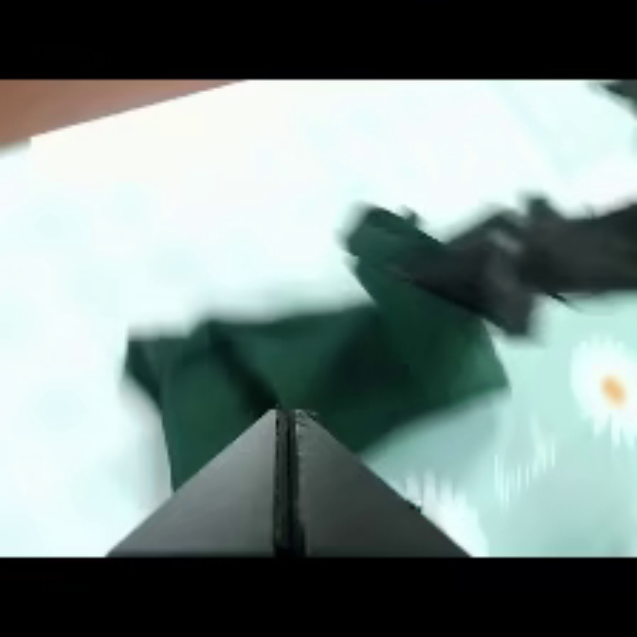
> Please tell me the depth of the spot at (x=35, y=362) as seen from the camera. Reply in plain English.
The z-distance from the camera to the spot at (x=35, y=362) is 53 cm.
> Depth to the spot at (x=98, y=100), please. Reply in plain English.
In camera coordinates, the spot at (x=98, y=100) has a depth of 62 cm.
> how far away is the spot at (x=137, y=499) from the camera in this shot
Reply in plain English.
The spot at (x=137, y=499) sits 52 cm from the camera.
